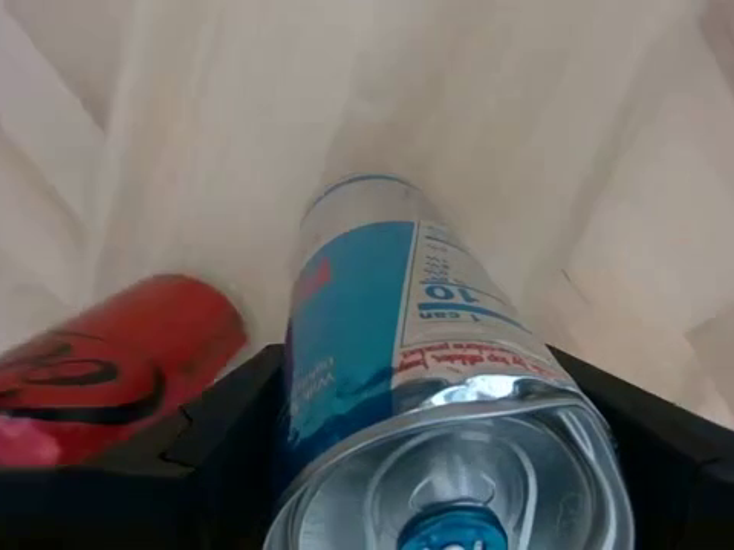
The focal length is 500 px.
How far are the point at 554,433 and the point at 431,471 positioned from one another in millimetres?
18

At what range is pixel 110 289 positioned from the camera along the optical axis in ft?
0.76

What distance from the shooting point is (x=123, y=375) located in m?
0.15

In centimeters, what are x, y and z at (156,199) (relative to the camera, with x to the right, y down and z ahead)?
(-9.1, -3.3, 21.5)

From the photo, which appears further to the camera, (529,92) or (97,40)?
(97,40)

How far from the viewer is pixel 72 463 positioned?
4.77 inches

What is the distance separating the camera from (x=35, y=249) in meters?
0.28

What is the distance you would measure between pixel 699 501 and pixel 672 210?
205 mm

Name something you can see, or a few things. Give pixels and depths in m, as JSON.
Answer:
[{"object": "red can", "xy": [83, 382], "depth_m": 0.136}, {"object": "blue-and-white can", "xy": [390, 306], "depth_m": 0.084}]

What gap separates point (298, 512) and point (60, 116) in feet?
0.86

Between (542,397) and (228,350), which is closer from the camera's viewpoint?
(542,397)

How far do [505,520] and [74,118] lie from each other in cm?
27.2

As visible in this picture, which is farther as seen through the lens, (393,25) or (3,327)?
(3,327)

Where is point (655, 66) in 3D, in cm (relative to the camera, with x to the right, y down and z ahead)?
(10.3, -7.4, 17.4)

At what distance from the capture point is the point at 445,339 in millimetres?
73

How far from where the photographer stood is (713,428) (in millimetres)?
67

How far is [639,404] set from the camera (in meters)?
0.07

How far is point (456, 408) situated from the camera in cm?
6.4
